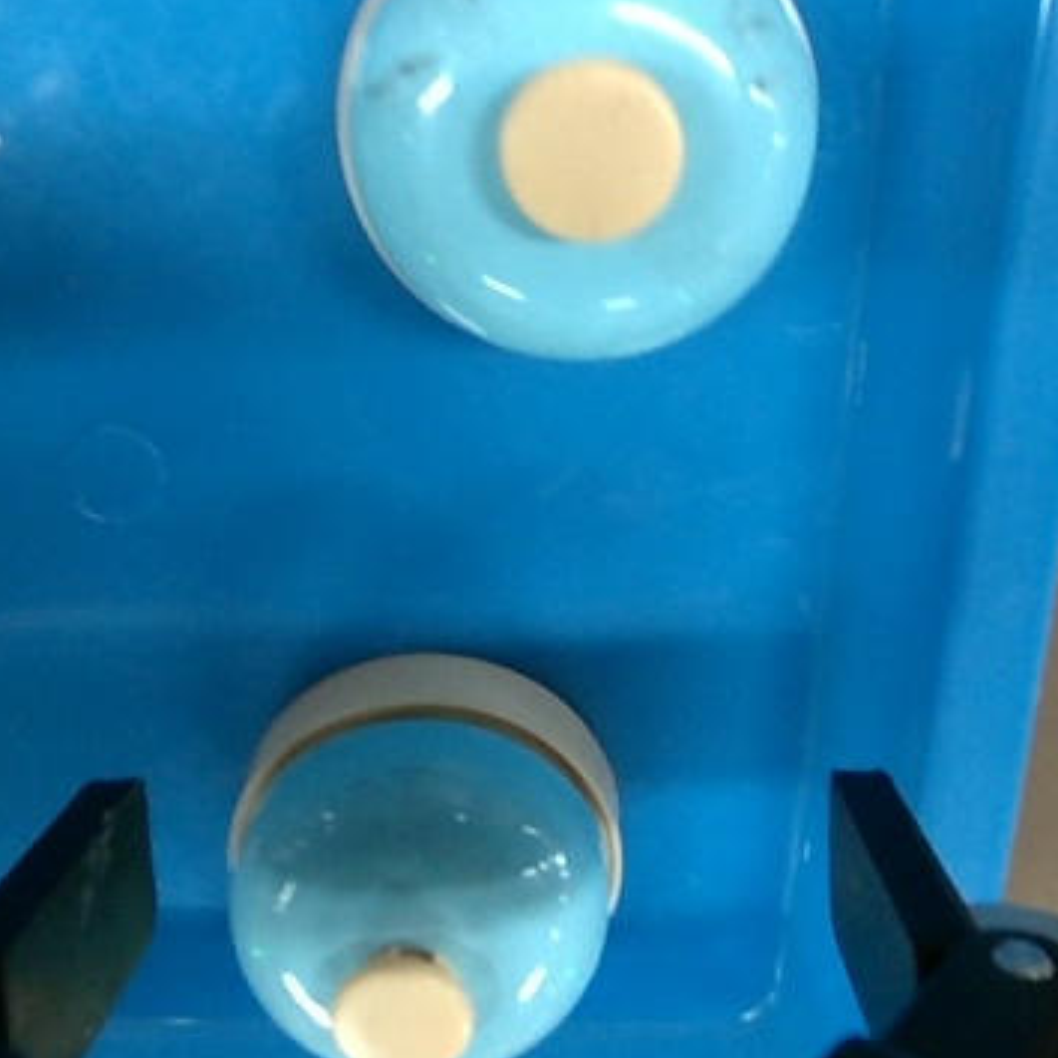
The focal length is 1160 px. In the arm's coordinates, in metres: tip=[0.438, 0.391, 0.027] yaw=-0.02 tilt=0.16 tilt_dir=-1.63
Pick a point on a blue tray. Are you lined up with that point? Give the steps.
Blue tray: at (37, 431)
Going straight down, the gripper lands at: (492, 773)
Gap right in the image ≈ -0.070 m
Gap up in the image ≈ 0.046 m
Image right, in the arm's axes = (cos(yaw), sin(yaw)) = (cos(-0.02), sin(-0.02)) = (1.000, -0.020)
Image up, in the arm's axes = (-sin(yaw), cos(yaw)) = (0.020, 1.000)
Move = gap right * image right + gap up * image up = -0.070 * (1.000, -0.020) + 0.046 * (0.020, 1.000) = (-0.069, 0.047) m
Goal = tip + move = (0.438, 0.391) + (-0.069, 0.047) = (0.369, 0.438) m
Distance to move = sqrt((-0.069)^2 + 0.047^2) = 0.083 m
Lined up (within 0.02 m)? 0.083 >= 0.02, so no
